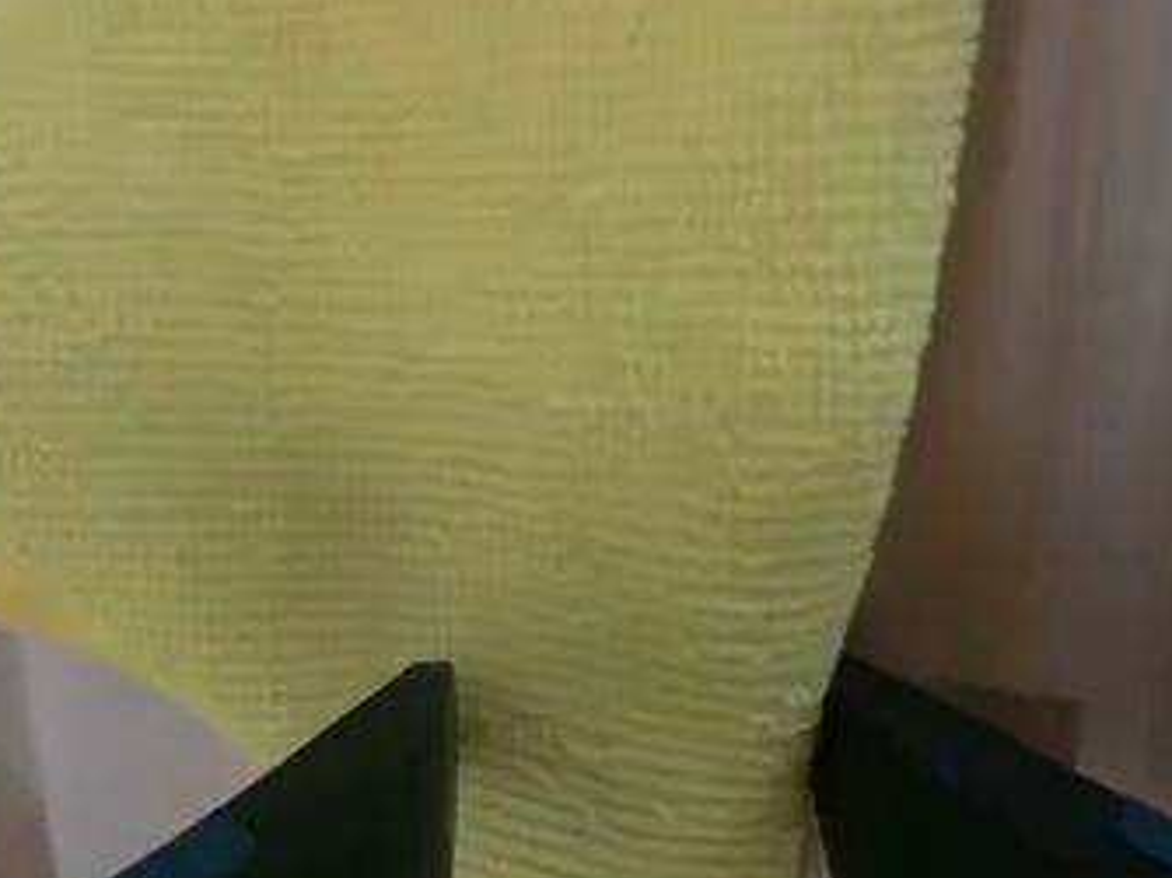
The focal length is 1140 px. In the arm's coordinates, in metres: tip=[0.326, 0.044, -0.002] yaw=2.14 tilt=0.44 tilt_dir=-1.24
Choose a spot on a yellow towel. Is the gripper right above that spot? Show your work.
Yellow towel: pixel (236, 257)
Where the gripper would land: (627, 709)
Gap right in the picture ≈ -0.043 m
Gap up in the picture ≈ 0.043 m
Picture right, in the arm's axes = (cos(yaw), sin(yaw)) = (cos(2.14), sin(2.14)) = (-0.539, 0.842)
Picture up, in the arm's axes = (-sin(yaw), cos(yaw)) = (-0.842, -0.539)
Move = gap right · picture right + gap up · picture up = -0.043 · (-0.539, 0.842) + 0.043 · (-0.842, -0.539) = (-0.013, -0.059) m
Target = tip + move = (0.326, 0.044) + (-0.013, -0.059) = (0.313, -0.015) m
Distance to move = √((-0.013)² + (-0.059)²) = 0.060 m
Lined up (within 0.02 m)? 0.060 ≥ 0.02, so no
